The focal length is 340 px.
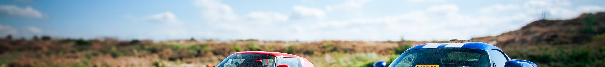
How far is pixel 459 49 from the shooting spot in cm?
458

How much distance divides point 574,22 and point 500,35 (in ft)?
22.3

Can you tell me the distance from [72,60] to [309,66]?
18301mm

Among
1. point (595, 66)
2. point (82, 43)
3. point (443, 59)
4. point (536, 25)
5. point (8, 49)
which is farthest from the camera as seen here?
point (536, 25)

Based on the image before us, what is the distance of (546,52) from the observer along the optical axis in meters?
20.7

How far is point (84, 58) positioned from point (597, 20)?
122 ft

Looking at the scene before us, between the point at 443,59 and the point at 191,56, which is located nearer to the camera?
the point at 443,59

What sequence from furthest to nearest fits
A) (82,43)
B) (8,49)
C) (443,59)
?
(82,43) > (8,49) > (443,59)

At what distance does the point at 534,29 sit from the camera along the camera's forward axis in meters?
30.0

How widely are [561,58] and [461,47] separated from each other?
1925cm

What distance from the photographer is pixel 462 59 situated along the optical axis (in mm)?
4680

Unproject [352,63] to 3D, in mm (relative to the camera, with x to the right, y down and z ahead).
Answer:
(2483, 1506, 16797)

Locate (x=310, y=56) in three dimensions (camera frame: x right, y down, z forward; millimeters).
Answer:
(447, 1216, 18094)

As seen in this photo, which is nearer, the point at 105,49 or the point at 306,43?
the point at 306,43

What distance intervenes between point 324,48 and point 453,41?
14.8m

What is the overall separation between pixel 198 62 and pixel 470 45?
16631 millimetres

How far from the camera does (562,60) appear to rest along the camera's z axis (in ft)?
62.0

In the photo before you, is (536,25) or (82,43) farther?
(536,25)

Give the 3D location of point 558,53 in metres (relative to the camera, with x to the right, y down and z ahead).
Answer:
(15.35, 1.19, 20.14)

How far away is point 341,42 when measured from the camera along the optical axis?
74.2 feet

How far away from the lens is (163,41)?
27.2 m

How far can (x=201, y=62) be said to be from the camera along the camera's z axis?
18609mm

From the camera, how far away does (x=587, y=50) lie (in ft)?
64.4
